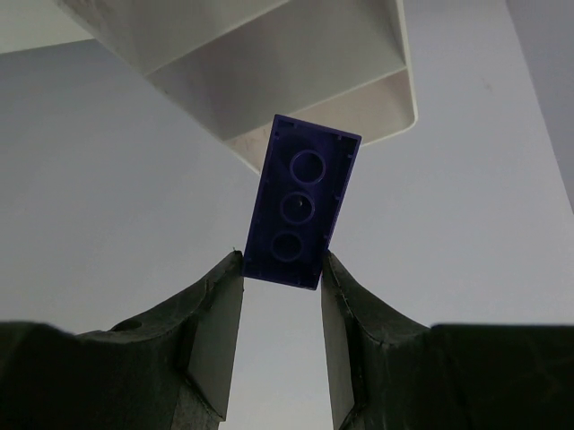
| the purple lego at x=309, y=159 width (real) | 3cm |
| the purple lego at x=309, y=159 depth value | 13cm |
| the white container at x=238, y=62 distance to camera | 17cm |
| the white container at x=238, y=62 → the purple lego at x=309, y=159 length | 7cm |
